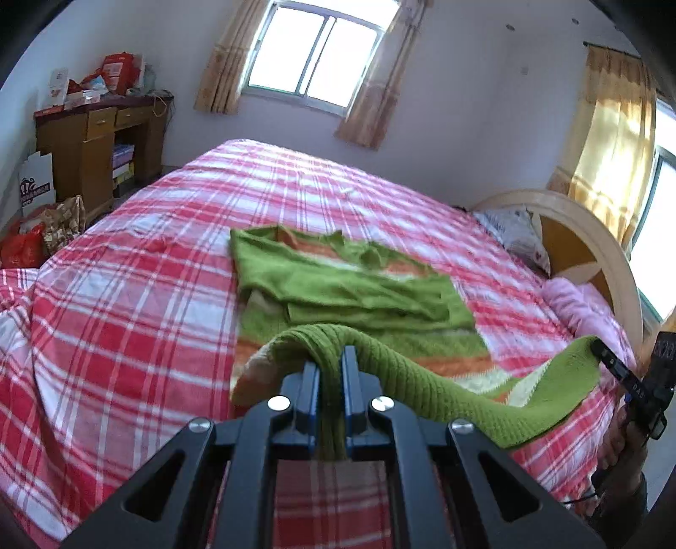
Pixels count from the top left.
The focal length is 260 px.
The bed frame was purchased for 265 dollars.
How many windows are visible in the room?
Two windows are visible in the room.
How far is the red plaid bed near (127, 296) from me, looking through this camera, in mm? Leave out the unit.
238
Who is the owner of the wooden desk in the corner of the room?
Cannot be determined from the photograph.
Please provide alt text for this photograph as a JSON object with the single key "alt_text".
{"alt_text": "A dark gripper holds part of a green knitted garment above a bed with red and white plaid bedding."}
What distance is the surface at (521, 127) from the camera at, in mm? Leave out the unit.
1459
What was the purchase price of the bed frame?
265 dollars
